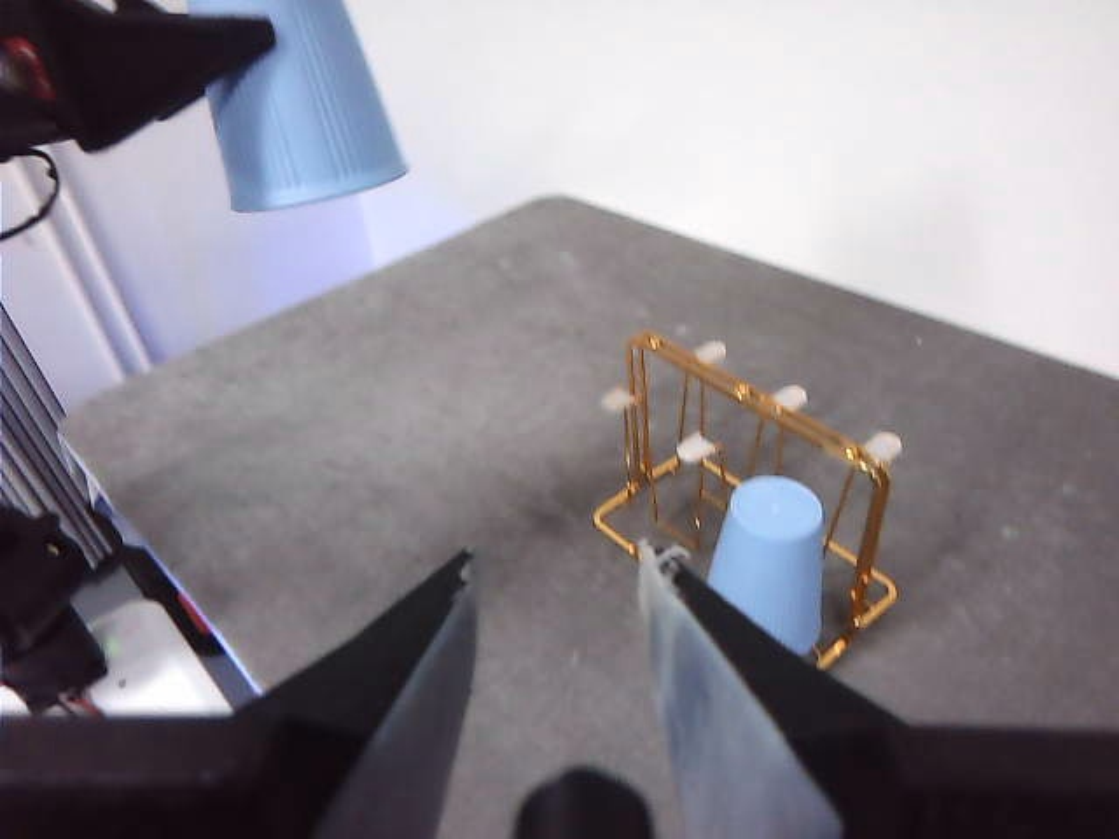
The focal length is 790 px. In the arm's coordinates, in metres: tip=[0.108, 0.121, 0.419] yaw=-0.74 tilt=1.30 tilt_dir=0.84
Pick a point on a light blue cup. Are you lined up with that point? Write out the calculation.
Light blue cup: pixel (766, 567)
Going straight down, the gripper lands: below the image
Error right in the image ≈ 0.110 m
Error up in the image ≈ 0.250 m
Image right, in the arm's axes = (cos(yaw), sin(yaw)) = (cos(-0.74), sin(-0.74)) = (0.738, -0.674)
Image up, in the arm's axes = (-sin(yaw), cos(yaw)) = (0.674, 0.738)
Move = error right × image right + error up × image up = 0.110 × (0.738, -0.674) + 0.250 × (0.674, 0.738) = (0.250, 0.110) m
Target = tip + move = (0.108, 0.121) + (0.250, 0.110) = (0.358, 0.231) m
Length of the move = √(0.250² + 0.110²) = 0.273 m
Lined up (within 0.02 m)? 0.273 ≥ 0.02, so no
